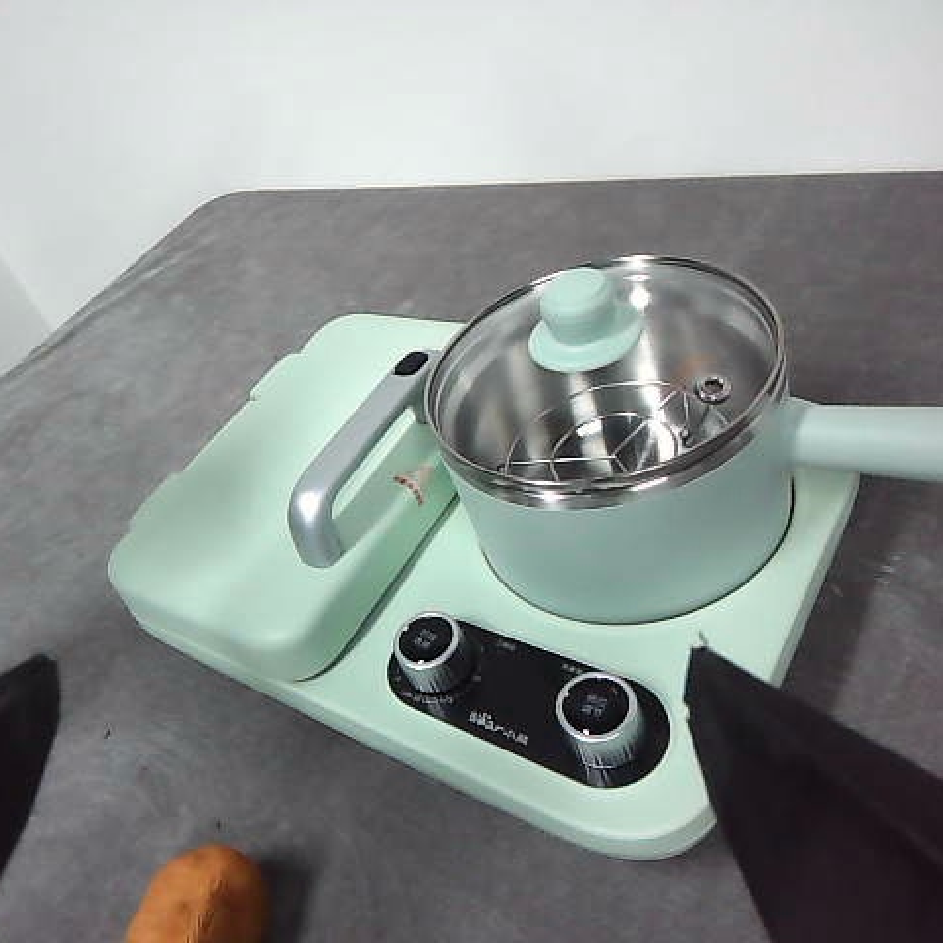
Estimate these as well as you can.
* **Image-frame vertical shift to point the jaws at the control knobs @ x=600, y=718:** down
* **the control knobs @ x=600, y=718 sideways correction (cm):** 9 to the right
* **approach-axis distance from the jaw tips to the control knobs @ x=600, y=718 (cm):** 19
